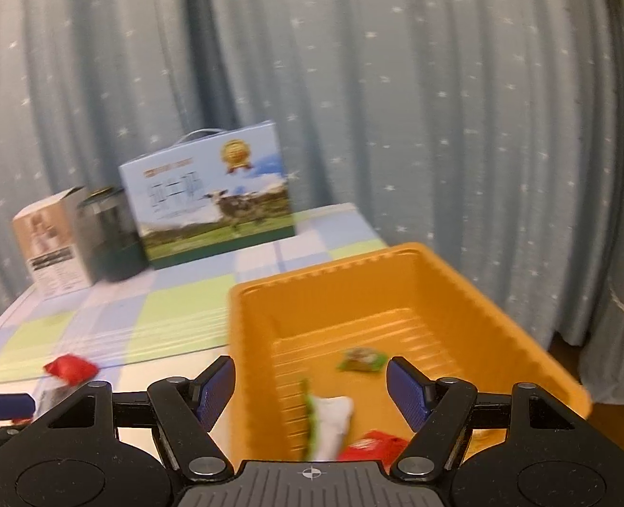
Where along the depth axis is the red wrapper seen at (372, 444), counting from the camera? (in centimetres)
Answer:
Around 21.0 cm
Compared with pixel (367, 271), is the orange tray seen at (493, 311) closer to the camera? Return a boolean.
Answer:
True
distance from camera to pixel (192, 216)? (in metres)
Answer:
Around 0.591 m
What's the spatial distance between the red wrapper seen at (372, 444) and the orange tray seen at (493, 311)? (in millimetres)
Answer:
Around 139 mm
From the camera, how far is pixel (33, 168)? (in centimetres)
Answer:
Around 67.9 cm
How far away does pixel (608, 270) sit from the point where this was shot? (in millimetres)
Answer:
Around 943 mm
